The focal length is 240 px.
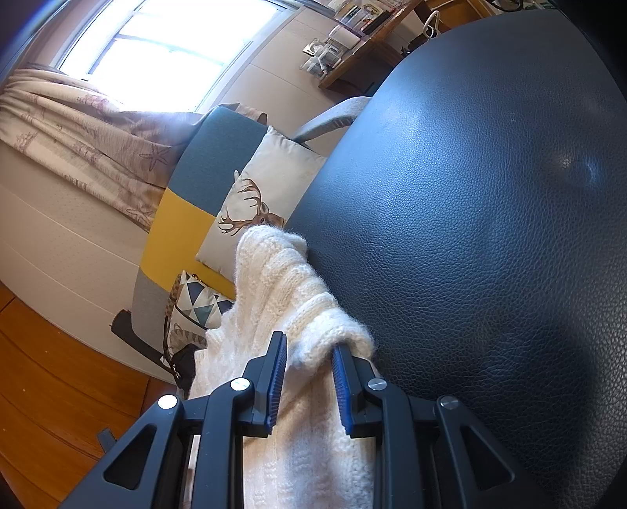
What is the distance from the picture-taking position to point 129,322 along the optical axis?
3.414ft

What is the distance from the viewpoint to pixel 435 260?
113 mm

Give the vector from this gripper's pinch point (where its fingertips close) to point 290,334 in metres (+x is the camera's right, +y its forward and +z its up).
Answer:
(-0.011, 0.006, 0.002)

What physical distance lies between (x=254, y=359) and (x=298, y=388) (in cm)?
3.8

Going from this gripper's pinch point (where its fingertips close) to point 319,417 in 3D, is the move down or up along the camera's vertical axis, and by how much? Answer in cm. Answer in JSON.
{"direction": "down", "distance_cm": 3.4}

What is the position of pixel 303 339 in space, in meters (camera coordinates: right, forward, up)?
(-0.003, 0.125, -0.035)

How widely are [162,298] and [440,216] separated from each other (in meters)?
1.044

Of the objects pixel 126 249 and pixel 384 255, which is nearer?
pixel 384 255

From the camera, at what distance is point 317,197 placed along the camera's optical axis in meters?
0.284

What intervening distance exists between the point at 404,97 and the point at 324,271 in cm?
21.3

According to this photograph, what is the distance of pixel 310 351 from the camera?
11.5cm

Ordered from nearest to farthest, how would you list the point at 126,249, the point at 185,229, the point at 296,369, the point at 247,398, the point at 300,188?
the point at 247,398, the point at 296,369, the point at 300,188, the point at 185,229, the point at 126,249

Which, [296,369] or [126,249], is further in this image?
[126,249]

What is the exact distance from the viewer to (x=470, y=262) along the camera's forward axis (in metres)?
0.096

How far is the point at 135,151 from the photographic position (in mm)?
671

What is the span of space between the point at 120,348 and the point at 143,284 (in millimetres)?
744

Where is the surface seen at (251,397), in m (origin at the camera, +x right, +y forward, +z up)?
(-0.020, 0.076, -0.044)

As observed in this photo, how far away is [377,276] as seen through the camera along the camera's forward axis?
0.148 m

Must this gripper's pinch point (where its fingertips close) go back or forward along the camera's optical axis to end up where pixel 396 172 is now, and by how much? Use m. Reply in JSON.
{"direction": "forward", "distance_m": 0.039}

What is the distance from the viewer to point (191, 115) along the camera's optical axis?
0.694 metres

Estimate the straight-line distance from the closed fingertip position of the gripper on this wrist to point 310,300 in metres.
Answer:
0.024

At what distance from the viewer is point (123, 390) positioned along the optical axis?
106.9 cm

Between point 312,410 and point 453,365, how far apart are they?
7.2 centimetres

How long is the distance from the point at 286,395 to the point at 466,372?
0.094m

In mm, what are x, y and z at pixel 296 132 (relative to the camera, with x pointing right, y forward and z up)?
(-42, 751, 503)

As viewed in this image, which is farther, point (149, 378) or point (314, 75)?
point (149, 378)

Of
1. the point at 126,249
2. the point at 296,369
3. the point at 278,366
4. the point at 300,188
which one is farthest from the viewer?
the point at 126,249
